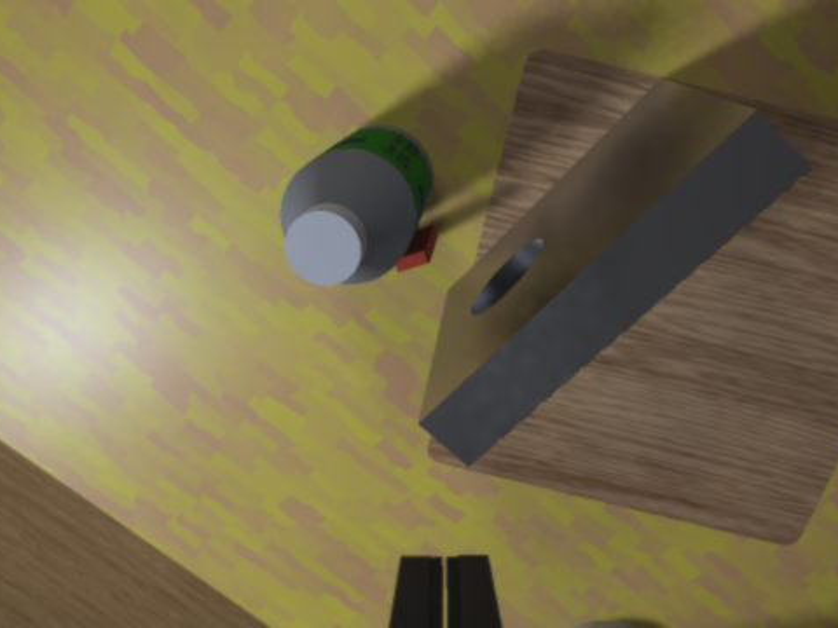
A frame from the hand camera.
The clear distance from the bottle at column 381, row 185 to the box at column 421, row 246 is 0.005 metres.
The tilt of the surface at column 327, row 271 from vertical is 90°.
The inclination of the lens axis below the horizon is 68°.
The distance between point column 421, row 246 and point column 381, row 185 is 0.079 metres.
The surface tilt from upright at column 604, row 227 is 0°.
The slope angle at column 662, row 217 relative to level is 0°.
